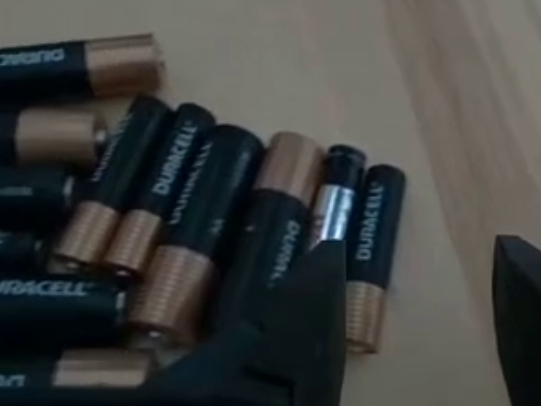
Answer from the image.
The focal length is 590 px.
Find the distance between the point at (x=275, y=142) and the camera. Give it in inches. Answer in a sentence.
The distance between the lens and the point at (x=275, y=142) is 5.5 in.
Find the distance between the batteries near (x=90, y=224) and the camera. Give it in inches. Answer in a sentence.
The distance between the lens and the batteries near (x=90, y=224) is 5.2 in.
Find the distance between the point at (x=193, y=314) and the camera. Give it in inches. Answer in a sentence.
The distance between the lens and the point at (x=193, y=314) is 4.9 in.
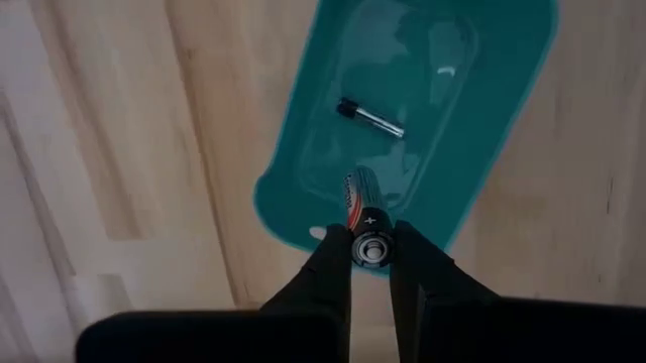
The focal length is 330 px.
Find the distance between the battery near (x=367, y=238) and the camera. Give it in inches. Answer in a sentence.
The distance between the lens and the battery near (x=367, y=238) is 3.6 in.
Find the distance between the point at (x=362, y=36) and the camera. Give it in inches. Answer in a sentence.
The distance between the lens and the point at (x=362, y=36) is 7.5 in.
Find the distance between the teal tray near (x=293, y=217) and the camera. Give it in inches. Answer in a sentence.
The distance between the lens and the teal tray near (x=293, y=217) is 7.4 in.
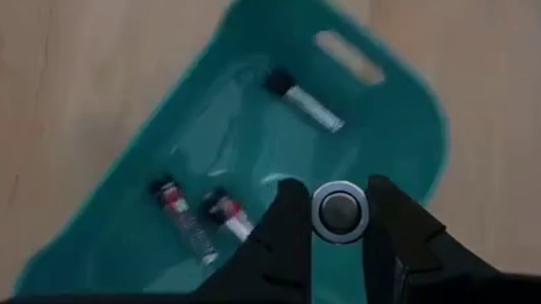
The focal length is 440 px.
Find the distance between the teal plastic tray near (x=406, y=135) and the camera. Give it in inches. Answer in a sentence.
The distance between the lens and the teal plastic tray near (x=406, y=135) is 7.3 in.
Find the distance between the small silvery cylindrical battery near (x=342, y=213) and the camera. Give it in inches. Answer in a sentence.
The distance between the lens and the small silvery cylindrical battery near (x=342, y=213) is 3.5 in.
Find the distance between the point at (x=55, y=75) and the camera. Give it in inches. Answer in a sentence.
The distance between the lens and the point at (x=55, y=75) is 7.4 in.
